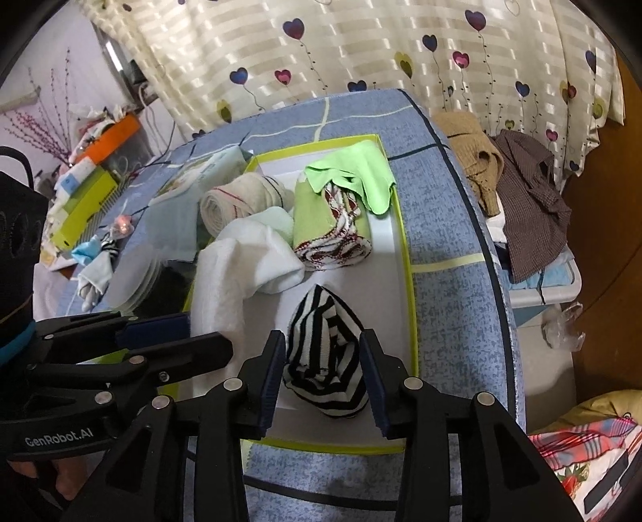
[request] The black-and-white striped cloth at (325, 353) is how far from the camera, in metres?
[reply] Somewhere near 0.119 metres.
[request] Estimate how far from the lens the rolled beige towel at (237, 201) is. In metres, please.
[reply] It's roughly 0.178 metres from the lens.
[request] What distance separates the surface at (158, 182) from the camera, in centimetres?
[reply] That's 44.6 centimetres.
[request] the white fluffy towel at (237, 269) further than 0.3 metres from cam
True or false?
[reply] false
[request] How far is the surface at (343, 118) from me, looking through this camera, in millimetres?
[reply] It's 364 millimetres away.
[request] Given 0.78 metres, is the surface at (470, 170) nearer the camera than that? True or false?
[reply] true
